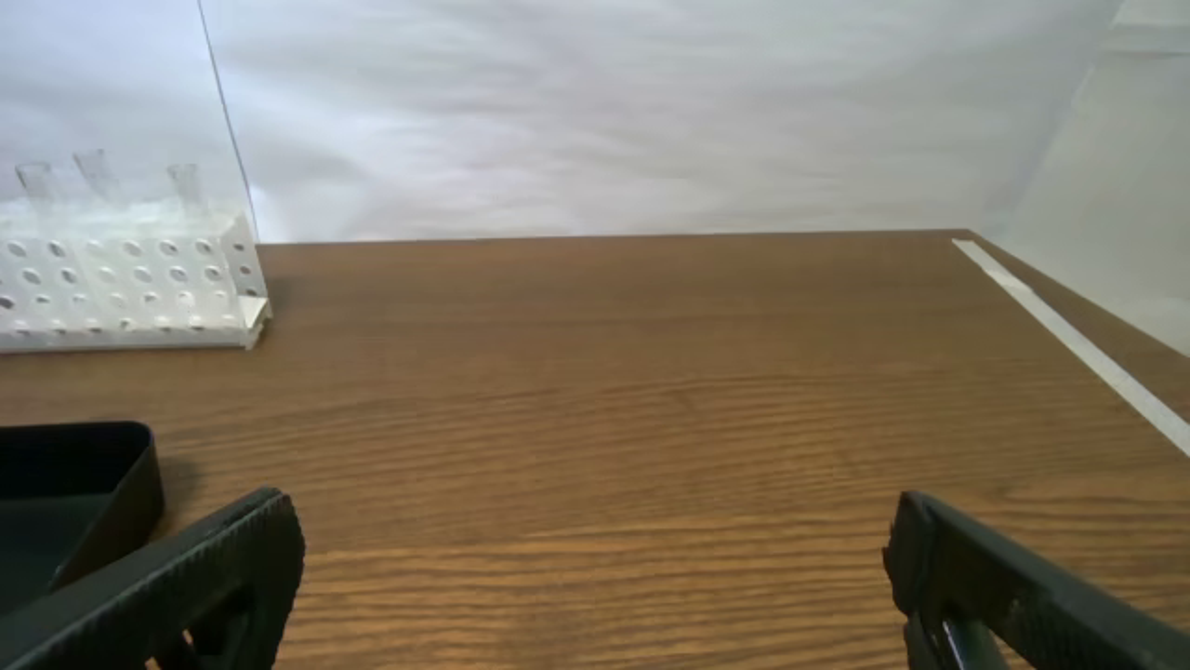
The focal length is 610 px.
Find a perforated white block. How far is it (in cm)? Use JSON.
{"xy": [138, 278], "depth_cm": 40.1}
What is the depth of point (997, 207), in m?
0.694
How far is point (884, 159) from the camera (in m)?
0.639
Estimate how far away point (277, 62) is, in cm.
50.6
